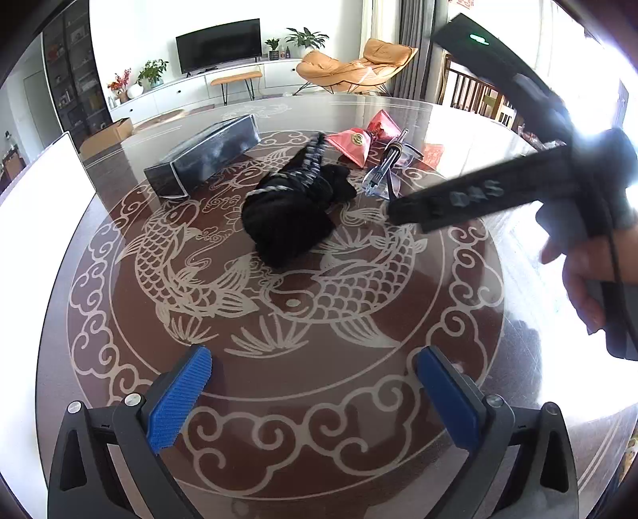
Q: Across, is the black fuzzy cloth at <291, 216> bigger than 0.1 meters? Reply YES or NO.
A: NO.
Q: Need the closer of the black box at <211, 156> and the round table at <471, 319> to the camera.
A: The round table.
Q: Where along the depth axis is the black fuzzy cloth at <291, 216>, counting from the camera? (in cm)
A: 13 centimeters.
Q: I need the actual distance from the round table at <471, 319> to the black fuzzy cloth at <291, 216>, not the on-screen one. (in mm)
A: 122 millimeters.
